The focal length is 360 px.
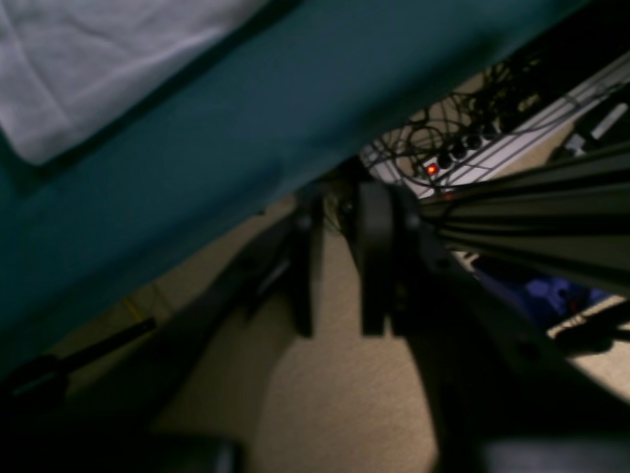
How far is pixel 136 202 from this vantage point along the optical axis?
195 millimetres

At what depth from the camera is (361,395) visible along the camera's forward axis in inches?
36.35

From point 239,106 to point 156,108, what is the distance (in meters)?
0.043

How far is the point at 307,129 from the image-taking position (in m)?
0.180

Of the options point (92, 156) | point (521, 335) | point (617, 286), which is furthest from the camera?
point (92, 156)

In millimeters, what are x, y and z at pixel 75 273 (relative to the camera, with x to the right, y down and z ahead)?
(-126, 20, 202)

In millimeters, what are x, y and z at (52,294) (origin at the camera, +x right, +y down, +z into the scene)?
(-139, 31, 205)

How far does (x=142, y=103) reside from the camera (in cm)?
19.1

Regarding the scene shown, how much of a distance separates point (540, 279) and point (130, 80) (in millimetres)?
275

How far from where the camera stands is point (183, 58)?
7.04 inches

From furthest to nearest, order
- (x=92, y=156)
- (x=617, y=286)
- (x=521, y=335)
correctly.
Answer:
(x=92, y=156) → (x=617, y=286) → (x=521, y=335)

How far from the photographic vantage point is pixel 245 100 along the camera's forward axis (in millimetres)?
183

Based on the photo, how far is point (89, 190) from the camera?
0.650 ft

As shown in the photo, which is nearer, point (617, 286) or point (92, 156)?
point (617, 286)

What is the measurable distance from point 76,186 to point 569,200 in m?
0.253

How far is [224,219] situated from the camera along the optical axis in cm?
20.2

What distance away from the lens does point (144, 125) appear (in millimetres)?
191

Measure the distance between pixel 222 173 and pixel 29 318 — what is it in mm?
135

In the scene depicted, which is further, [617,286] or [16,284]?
[16,284]

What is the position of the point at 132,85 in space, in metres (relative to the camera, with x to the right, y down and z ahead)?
(-0.084, -0.070, 0.176)

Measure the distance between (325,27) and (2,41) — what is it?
6.29 inches
